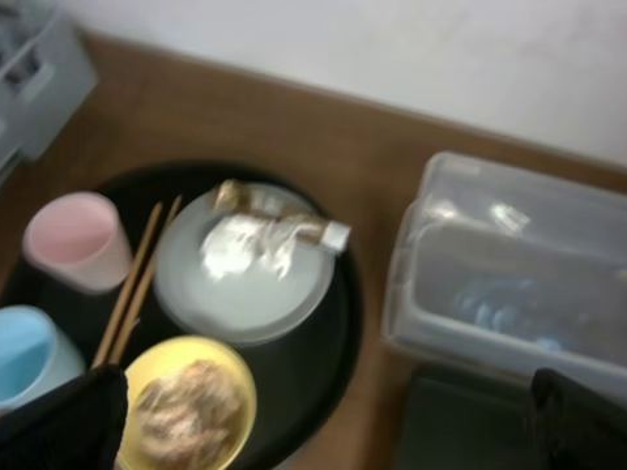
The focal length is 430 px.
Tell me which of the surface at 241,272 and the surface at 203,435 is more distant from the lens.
the surface at 241,272
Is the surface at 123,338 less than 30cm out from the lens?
no
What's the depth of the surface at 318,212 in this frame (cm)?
~49.7cm
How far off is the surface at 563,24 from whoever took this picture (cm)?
~45.3cm
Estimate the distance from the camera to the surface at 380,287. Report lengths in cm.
~47.3cm
